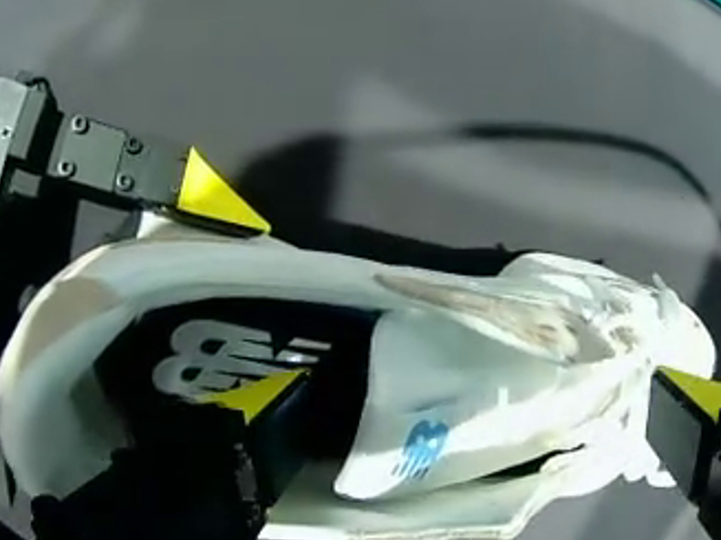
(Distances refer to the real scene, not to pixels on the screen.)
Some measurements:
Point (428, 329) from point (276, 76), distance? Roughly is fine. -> About 13 cm apart.
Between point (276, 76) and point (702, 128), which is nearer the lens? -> Point (276, 76), by the look of it.
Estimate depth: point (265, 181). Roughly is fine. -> I'd say 19 cm.
